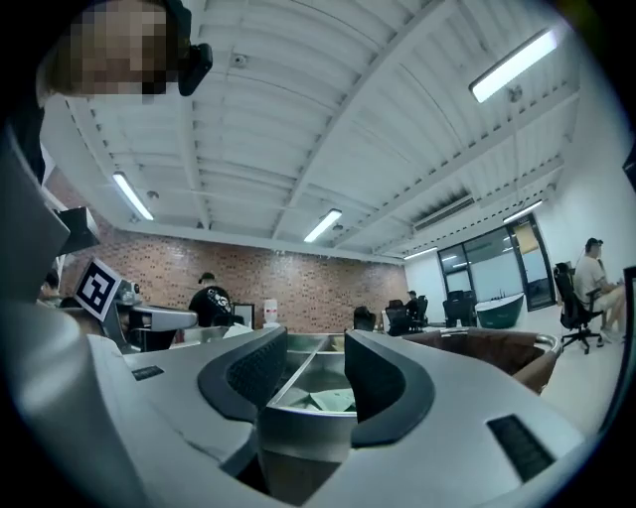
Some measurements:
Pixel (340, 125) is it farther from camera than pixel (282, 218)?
no
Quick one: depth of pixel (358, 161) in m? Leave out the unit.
2.2
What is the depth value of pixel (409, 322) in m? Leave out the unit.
3.8
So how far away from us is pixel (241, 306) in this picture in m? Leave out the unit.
2.5
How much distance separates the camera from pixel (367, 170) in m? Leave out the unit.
2.4
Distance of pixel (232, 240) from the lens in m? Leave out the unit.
3.9
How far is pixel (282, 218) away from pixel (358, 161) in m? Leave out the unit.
2.0
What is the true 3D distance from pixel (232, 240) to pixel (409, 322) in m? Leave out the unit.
5.7
